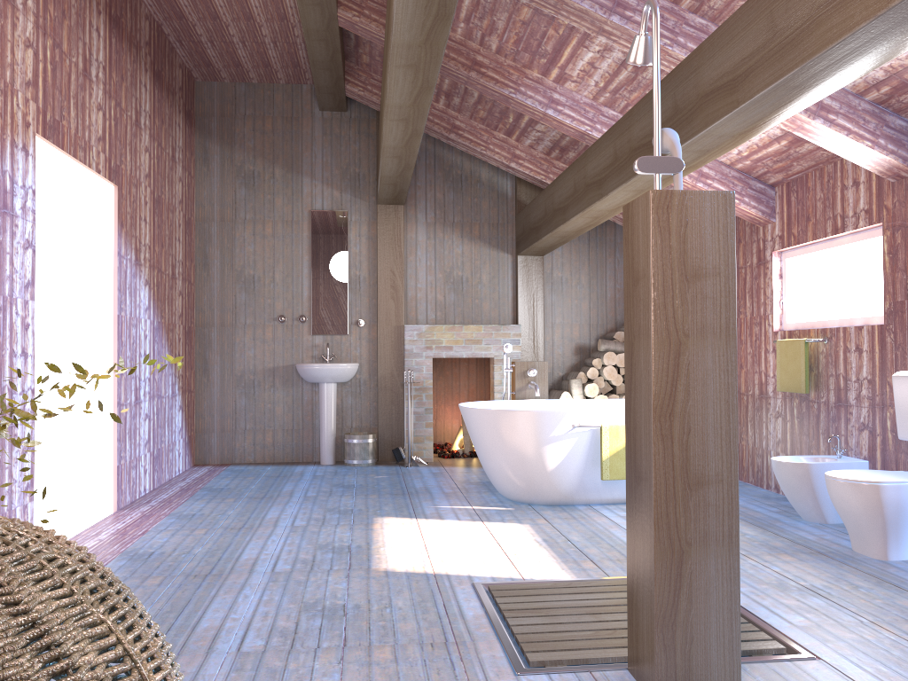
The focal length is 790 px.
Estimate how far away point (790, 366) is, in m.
5.296
